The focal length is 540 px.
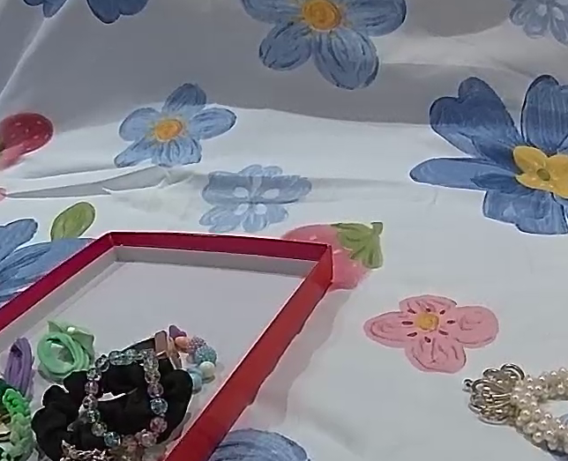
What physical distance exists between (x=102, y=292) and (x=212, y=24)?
36.4 cm

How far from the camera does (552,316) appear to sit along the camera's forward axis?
0.332 metres

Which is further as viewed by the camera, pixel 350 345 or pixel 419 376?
pixel 350 345

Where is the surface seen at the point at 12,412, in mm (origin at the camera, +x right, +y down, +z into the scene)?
(-154, 100, 268)

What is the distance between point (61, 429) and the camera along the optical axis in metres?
0.253

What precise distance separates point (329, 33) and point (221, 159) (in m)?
0.194

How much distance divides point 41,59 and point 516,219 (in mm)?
612

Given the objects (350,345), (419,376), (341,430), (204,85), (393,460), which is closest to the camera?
(393,460)

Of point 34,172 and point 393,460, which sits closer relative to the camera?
point 393,460

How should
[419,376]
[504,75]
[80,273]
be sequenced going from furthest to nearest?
[504,75] → [80,273] → [419,376]

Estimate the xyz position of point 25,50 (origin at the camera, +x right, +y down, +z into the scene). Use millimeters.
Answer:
(-342, -271, 676)

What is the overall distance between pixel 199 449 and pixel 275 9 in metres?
0.512

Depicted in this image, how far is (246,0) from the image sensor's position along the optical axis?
60.0cm

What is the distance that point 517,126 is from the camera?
0.581m

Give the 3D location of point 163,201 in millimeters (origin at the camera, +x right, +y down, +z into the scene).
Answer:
(-126, -32, 570)

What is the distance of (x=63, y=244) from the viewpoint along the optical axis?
0.509 metres

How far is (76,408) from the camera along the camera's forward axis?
0.876 feet

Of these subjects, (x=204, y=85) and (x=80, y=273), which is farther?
(x=204, y=85)

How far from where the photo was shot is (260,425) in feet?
0.879

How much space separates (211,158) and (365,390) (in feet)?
1.238

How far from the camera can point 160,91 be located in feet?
2.176

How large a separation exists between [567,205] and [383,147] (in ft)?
0.676

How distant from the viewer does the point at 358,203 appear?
50.7cm
